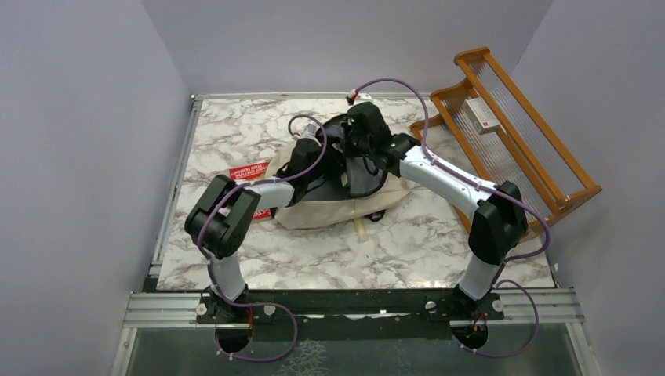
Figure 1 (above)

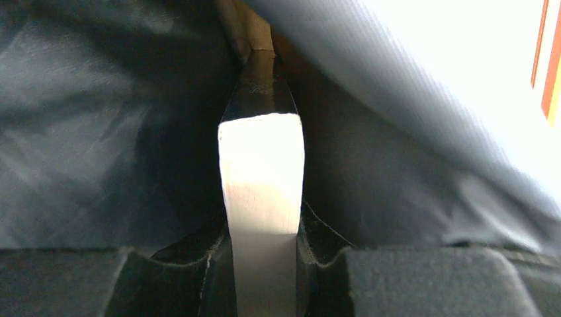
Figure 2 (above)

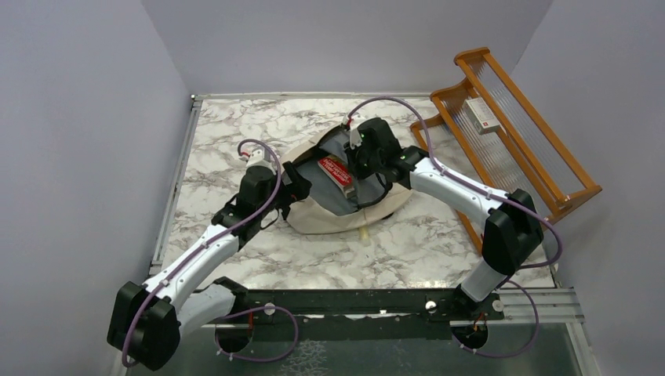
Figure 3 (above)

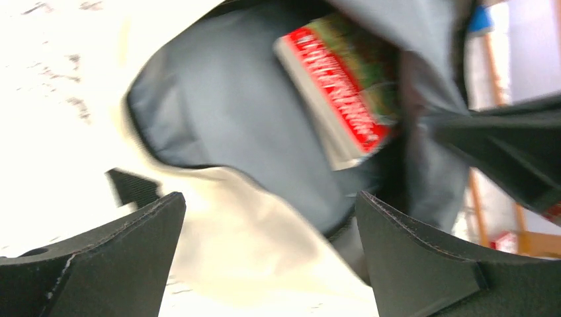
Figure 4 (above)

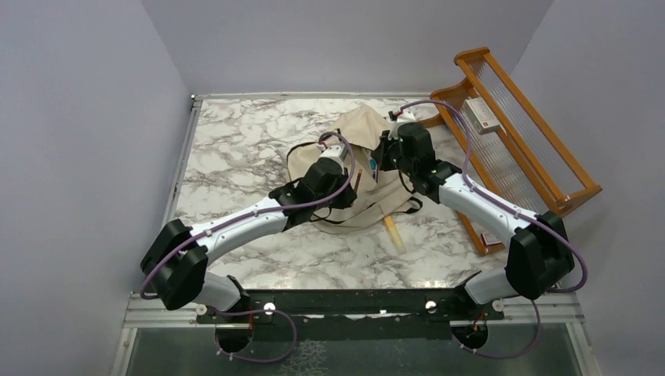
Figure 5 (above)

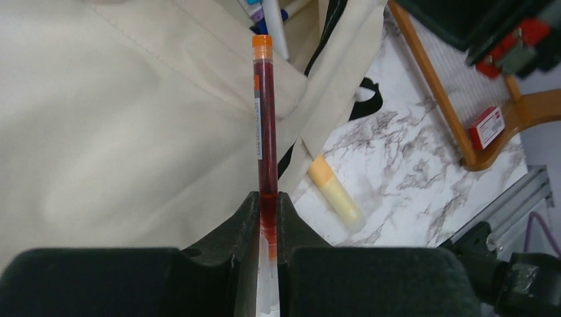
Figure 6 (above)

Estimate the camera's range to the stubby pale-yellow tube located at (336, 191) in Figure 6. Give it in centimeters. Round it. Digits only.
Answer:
31
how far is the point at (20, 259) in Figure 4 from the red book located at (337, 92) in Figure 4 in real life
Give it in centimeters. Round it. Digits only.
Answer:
25
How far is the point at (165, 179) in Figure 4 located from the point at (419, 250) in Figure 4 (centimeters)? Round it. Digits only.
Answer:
19
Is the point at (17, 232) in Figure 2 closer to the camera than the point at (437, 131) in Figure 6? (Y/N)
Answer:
Y
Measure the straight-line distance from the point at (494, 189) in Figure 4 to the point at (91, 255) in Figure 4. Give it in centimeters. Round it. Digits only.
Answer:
69
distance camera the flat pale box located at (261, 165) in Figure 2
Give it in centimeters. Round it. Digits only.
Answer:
8
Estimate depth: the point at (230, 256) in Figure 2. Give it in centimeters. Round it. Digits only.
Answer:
9
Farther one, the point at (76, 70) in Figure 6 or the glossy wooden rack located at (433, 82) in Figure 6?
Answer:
glossy wooden rack located at (433, 82) in Figure 6
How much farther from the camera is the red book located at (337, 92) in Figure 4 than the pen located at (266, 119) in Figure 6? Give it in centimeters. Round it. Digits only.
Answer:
13
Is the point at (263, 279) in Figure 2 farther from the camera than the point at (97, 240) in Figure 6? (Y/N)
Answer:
N
